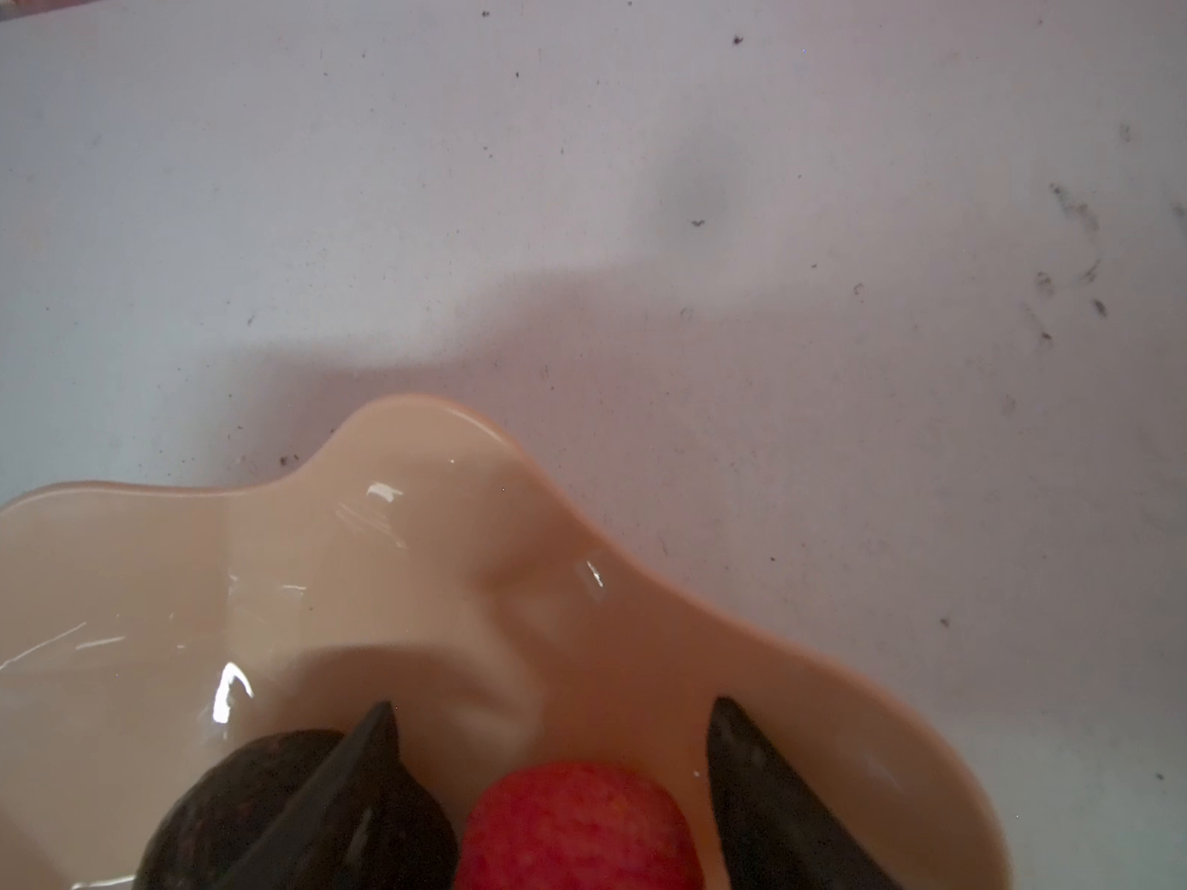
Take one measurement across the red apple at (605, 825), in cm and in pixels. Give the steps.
Physical span ≈ 4.0 cm
Edge pixels: (467, 825), (688, 825)
Apparent span = 688 - 467 = 221 px
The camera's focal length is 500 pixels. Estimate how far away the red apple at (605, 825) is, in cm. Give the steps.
Depth = focal length * physical span / apparent span = 500 * 4.0 / 221 = 9.0 cm
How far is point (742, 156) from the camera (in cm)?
16.9
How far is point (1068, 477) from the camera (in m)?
0.134
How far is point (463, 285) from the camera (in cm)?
17.8
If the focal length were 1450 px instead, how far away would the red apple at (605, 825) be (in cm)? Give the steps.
Depth = focal length * physical span / apparent span = 1450 * 4.0 / 221 = 26.2 cm
